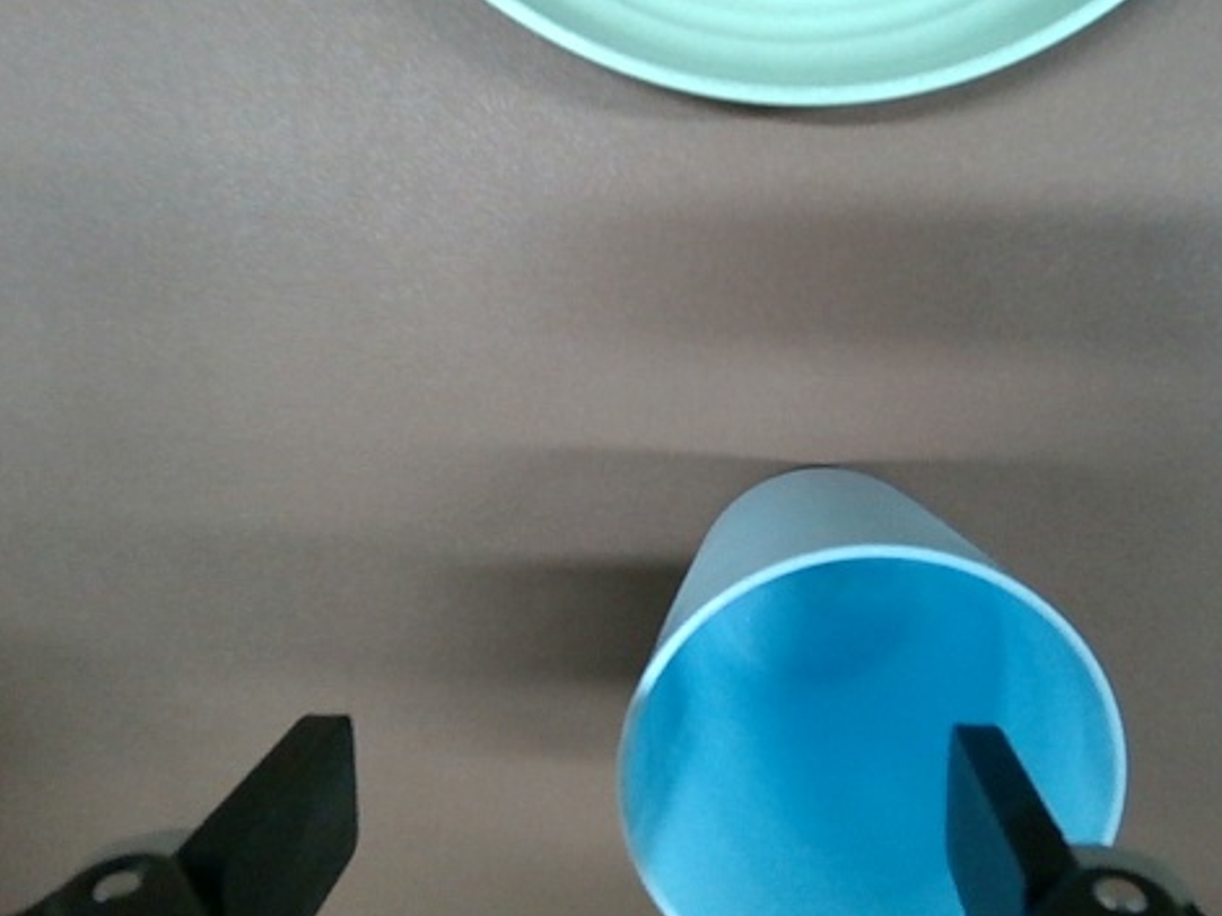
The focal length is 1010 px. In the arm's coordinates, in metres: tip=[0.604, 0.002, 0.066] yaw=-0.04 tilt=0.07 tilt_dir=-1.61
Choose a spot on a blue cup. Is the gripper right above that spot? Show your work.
Blue cup: at (839, 631)
Where the gripper would land: (653, 778)
Error right in the image ≈ 0.039 m
Error up in the image ≈ -0.003 m
Image right, in the arm's axes = (cos(yaw), sin(yaw)) = (cos(-0.04), sin(-0.04)) = (0.999, -0.040)
Image up, in the arm's axes = (-sin(yaw), cos(yaw)) = (0.040, 0.999)
Move = error right × image right + error up × image up = 0.039 × (0.999, -0.040) + (-0.003) × (0.040, 0.999) = (0.039, -0.005) m
Target = tip + move = (0.604, 0.002) + (0.039, -0.005) = (0.643, -0.003) m
Length of the move = √(0.039² + (-0.005)²) = 0.039 m
Lined up (within 0.02 m)? 0.039 ≥ 0.02, so no
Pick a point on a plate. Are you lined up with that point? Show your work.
Plate: at (839, 11)
Where the gripper would land: (653, 778)
Error right in the image ≈ 0.038 m
Error up in the image ≈ 0.132 m
Image right, in the arm's axes = (cos(yaw), sin(yaw)) = (cos(-0.04), sin(-0.04)) = (0.999, -0.040)
Image up, in the arm's axes = (-sin(yaw), cos(yaw)) = (0.040, 0.999)
Move = error right × image right + error up × image up = 0.038 × (0.999, -0.040) + 0.132 × (0.040, 0.999) = (0.043, 0.130) m
Target = tip + move = (0.604, 0.002) + (0.043, 0.130) = (0.647, 0.132) m
Length of the move = √(0.043² + 0.130²) = 0.137 m
Lined up (within 0.02 m)? 0.137 ≥ 0.02, so no
